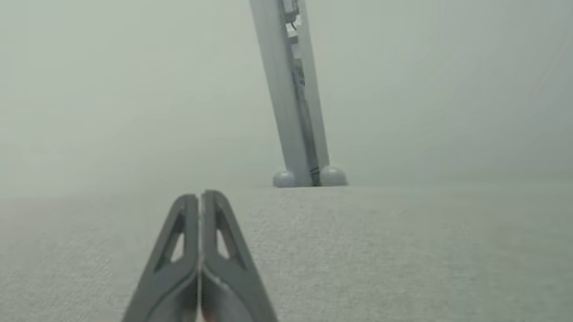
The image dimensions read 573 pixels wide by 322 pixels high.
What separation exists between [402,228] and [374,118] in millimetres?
350

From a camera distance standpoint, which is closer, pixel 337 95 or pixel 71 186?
pixel 337 95

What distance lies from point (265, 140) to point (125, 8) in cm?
31.5

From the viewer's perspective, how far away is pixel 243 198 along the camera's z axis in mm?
415

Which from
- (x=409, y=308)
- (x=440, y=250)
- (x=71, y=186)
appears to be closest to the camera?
(x=409, y=308)

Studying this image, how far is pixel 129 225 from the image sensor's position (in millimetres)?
393

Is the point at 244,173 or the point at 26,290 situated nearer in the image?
the point at 26,290

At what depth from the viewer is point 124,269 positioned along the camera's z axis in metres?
0.323

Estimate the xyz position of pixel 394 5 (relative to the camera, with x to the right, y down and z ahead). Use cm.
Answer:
(13.2, -19.7, 57.8)

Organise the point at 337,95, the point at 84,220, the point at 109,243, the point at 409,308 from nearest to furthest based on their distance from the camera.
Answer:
the point at 409,308 → the point at 109,243 → the point at 84,220 → the point at 337,95

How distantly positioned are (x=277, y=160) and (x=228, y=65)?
0.579 ft

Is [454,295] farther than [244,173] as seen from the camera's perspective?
No

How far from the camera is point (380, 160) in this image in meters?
0.684

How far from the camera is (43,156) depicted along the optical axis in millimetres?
867

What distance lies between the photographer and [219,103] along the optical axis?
69.7 centimetres

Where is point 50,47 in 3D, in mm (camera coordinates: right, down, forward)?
(-440, -216, 728)

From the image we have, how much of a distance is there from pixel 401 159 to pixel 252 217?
0.365 meters

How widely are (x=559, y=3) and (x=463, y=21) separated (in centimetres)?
9.4

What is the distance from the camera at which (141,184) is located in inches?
31.95

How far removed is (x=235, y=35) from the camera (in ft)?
2.095

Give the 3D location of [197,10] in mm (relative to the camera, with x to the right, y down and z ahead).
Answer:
(-136, -230, 636)

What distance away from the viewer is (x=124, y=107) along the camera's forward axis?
750 mm

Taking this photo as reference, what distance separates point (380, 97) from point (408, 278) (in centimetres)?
40.2
